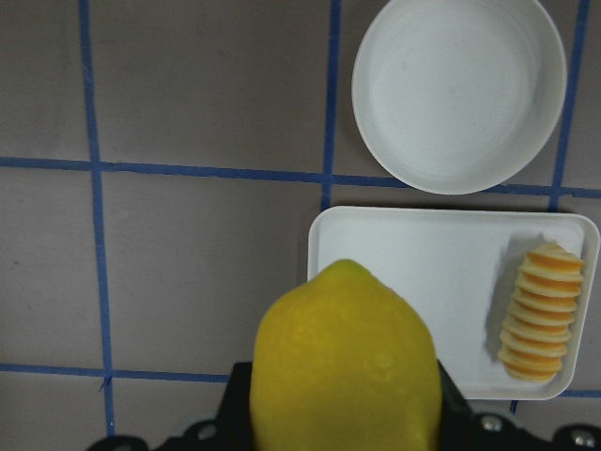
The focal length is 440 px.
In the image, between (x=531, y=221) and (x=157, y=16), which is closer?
(x=157, y=16)

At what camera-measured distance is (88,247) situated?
467mm

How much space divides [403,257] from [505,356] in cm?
15.0

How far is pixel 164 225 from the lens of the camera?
0.46 meters

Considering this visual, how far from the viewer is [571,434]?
0.10 metres

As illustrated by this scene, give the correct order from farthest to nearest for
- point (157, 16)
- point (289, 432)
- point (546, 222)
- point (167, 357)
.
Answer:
point (167, 357), point (546, 222), point (157, 16), point (289, 432)

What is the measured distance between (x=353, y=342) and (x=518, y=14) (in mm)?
402

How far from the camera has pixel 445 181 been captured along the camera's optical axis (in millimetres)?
437

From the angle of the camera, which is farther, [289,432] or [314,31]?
[314,31]

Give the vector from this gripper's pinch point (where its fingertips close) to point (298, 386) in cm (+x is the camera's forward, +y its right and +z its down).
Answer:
(-3.9, -1.3, -1.3)

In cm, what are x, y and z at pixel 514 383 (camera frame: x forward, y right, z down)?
(50.2, 24.5, 18.1)

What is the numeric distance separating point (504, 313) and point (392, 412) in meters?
0.42

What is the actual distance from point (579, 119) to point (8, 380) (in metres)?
0.69

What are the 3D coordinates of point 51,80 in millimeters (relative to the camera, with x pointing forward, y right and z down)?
(425, -245, -144)

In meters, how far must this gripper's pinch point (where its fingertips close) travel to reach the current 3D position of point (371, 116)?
0.32

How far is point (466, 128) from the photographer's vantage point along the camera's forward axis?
1.423 feet

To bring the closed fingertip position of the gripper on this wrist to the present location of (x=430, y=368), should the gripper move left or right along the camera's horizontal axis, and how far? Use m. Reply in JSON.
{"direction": "right", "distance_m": 0.026}

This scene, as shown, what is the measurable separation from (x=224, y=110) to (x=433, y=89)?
0.673 feet

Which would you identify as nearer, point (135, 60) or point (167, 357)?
point (135, 60)

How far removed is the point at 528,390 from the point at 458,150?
0.29 m

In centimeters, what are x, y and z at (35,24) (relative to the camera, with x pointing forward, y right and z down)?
(41.2, -25.4, -19.2)

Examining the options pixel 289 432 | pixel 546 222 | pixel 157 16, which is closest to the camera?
pixel 289 432

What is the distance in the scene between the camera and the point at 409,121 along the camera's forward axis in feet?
1.41

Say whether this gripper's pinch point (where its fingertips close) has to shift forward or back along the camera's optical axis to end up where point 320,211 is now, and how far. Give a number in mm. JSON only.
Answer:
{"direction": "forward", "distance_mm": 298}

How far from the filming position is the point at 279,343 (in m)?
0.13

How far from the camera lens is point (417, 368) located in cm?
12.5

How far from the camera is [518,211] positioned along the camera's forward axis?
0.46 metres
